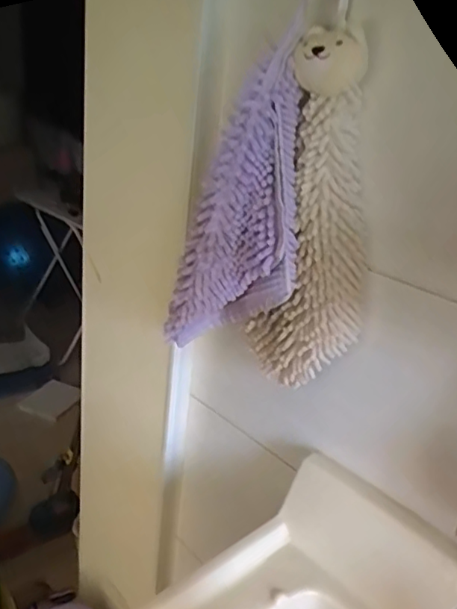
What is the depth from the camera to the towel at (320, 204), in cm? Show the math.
Opposite edges: (354, 29), (292, 386)
Physical size across the view ≈ 38.1 cm
Apparent size = sqrt((354 - 292)^2 + (386 - 29)^2) = 362 px
Focal length ≈ 580 px
Depth = focal length * physical size / apparent size = 580 * 38.1 / 362 = 61.0 cm
